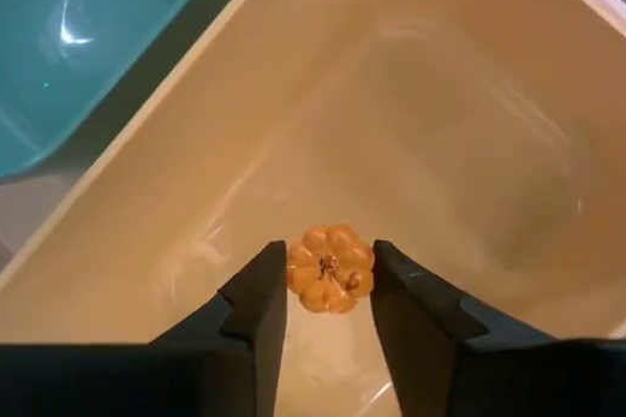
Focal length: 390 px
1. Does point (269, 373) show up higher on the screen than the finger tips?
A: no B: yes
A
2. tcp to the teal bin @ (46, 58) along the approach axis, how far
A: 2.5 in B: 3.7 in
B
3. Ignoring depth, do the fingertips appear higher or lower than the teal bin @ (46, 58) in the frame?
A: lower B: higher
A
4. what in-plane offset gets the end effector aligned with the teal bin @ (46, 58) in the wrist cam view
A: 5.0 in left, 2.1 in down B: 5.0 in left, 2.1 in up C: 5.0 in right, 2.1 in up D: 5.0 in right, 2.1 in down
B
